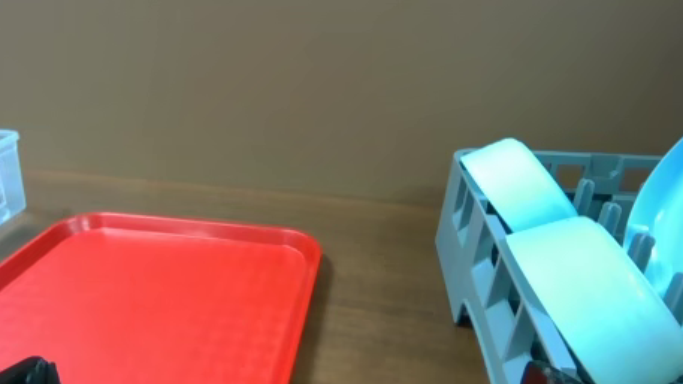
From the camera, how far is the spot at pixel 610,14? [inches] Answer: 21.0 in
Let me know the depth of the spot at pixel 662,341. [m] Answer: 0.264 m
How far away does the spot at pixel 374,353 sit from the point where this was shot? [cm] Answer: 37.9 cm
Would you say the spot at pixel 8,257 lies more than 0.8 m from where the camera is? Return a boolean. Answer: False
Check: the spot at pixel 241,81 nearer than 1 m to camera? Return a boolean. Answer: True
